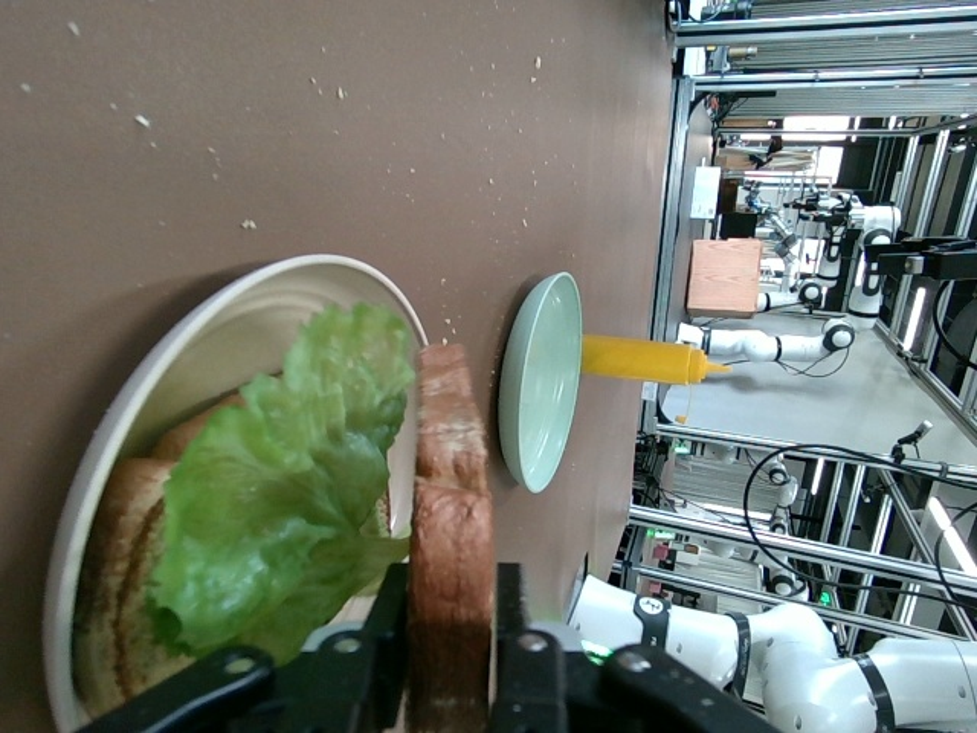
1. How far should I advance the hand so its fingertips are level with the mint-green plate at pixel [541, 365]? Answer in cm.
40.4
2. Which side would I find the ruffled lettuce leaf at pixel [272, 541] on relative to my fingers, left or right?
left
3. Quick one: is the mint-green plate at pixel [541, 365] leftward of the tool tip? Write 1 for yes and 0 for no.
0
